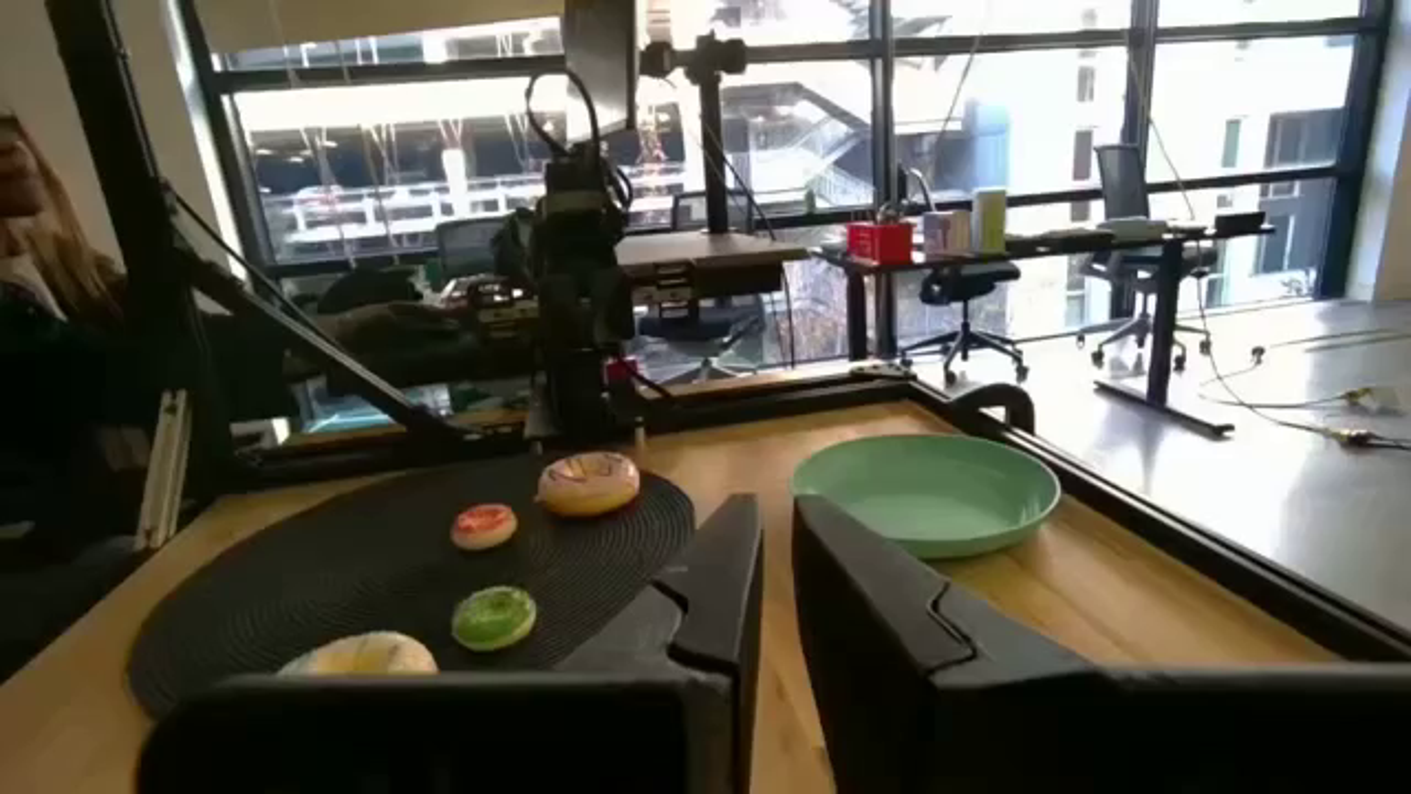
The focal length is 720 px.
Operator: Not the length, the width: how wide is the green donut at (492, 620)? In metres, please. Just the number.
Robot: 0.048
